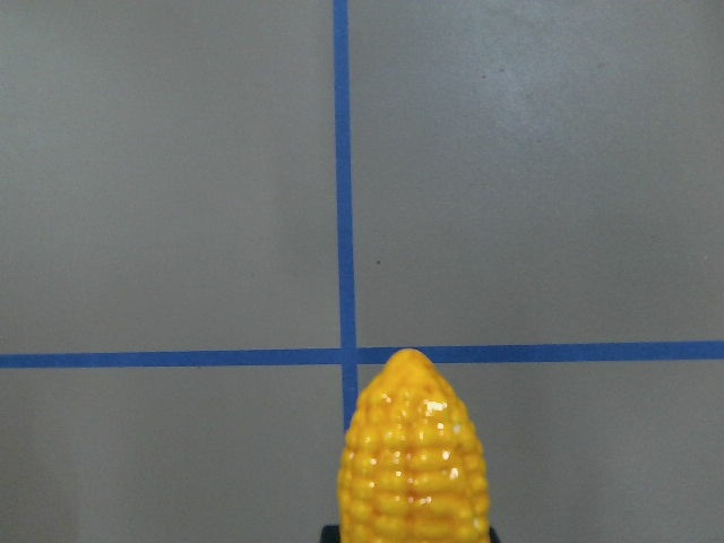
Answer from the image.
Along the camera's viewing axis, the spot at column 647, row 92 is 296 millimetres out.
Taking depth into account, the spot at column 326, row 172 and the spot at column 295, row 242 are 49 millimetres apart.
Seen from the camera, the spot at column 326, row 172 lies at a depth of 337 millimetres.
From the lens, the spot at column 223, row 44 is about 361 millimetres away.
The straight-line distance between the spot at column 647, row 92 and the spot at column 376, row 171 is 162 millimetres.
